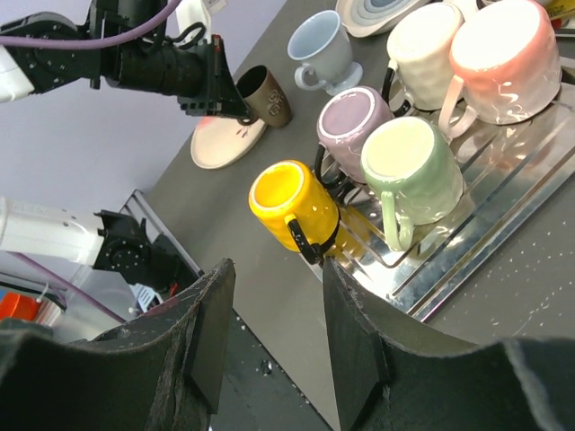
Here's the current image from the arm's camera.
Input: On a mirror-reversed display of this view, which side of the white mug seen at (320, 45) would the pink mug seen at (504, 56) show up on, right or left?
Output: Left
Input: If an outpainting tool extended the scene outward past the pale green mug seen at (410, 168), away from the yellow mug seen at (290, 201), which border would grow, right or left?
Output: Right
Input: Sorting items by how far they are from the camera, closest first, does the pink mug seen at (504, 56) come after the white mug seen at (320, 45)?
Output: No
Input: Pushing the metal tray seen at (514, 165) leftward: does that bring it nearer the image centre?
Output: Yes
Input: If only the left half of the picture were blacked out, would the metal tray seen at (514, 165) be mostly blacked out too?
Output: No
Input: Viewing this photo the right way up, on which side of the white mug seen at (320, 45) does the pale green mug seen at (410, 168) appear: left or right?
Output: Right
